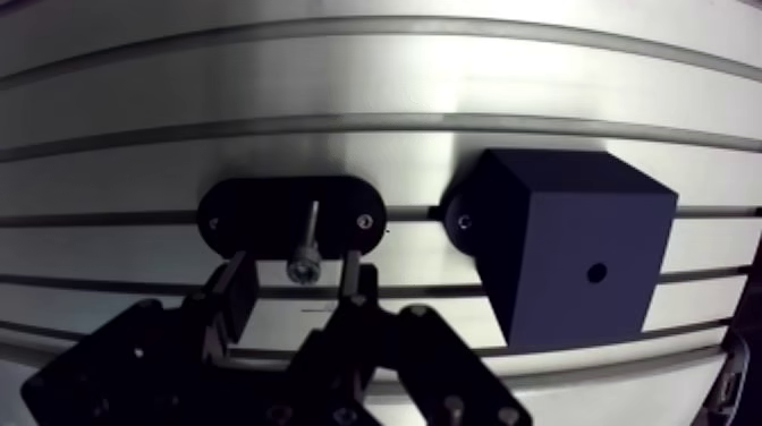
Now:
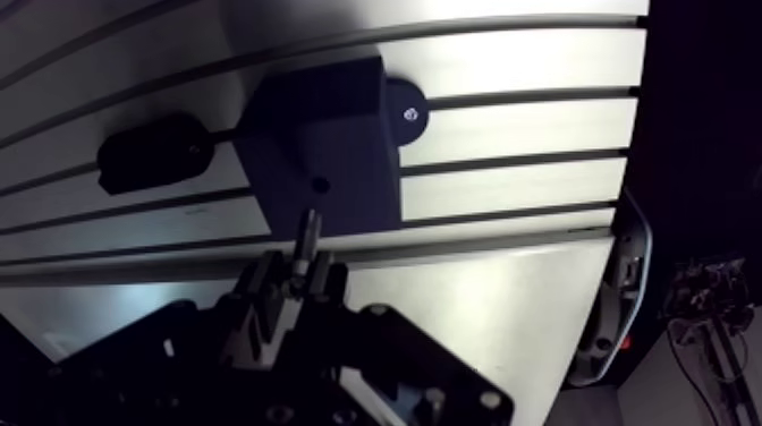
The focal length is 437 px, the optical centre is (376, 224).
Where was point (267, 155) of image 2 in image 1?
[556, 225]
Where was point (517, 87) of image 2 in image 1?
[693, 202]
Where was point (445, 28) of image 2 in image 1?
[653, 136]
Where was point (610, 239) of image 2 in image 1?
[721, 356]
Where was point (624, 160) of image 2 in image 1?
[745, 277]
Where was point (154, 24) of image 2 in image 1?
[366, 43]
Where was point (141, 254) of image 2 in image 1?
hidden
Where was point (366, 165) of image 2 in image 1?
[642, 252]
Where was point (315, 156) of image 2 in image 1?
[604, 235]
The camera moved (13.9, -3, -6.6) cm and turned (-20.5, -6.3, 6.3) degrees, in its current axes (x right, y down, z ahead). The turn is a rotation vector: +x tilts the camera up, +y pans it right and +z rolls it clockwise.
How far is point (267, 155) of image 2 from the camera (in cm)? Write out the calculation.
Same point in image 1: (556, 225)
Lens distortion: too large to triangulate
Estimated depth ≈ 20.8 cm
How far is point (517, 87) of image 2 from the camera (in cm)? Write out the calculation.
Same point in image 1: (693, 202)
Lens distortion: too large to triangulate
Estimated depth ≈ 25.0 cm
